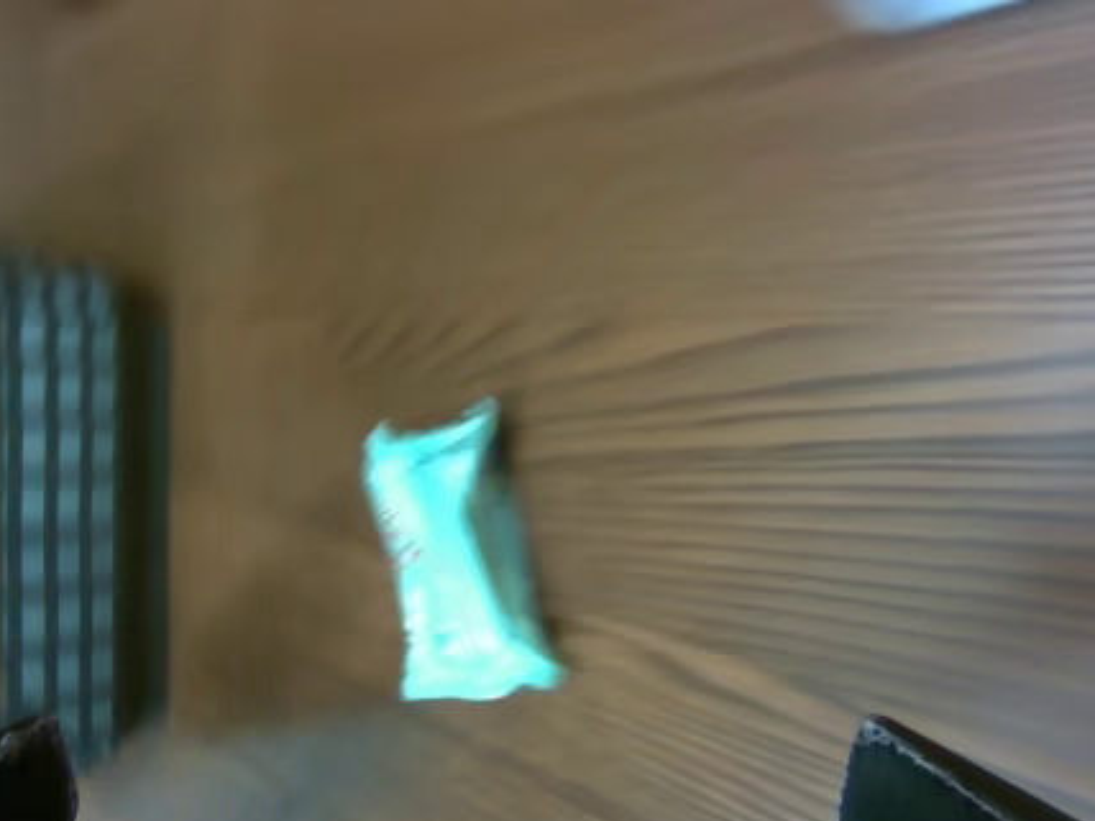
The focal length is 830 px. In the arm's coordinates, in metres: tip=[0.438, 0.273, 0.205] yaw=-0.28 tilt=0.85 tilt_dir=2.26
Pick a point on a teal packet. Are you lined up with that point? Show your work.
Teal packet: pixel (441, 494)
Spot straight below the gripper: (934, 577)
Offset right in the picture: about -0.177 m
Offset up in the picture: about 0.021 m
Picture right, in the arm's axes = (cos(yaw), sin(yaw)) = (cos(-0.28), sin(-0.28)) = (0.961, -0.276)
Picture up, in the arm's axes = (-sin(yaw), cos(yaw)) = (0.276, 0.961)
Move = offset right * picture right + offset up * picture up = -0.177 * (0.961, -0.276) + 0.021 * (0.276, 0.961) = (-0.164, 0.069) m
Target = tip + move = (0.438, 0.273) + (-0.164, 0.069) = (0.274, 0.342) m
Distance to move = sqrt((-0.164)^2 + 0.069^2) = 0.178 m
Lined up (within 0.02 m)? 0.178 >= 0.02, so no
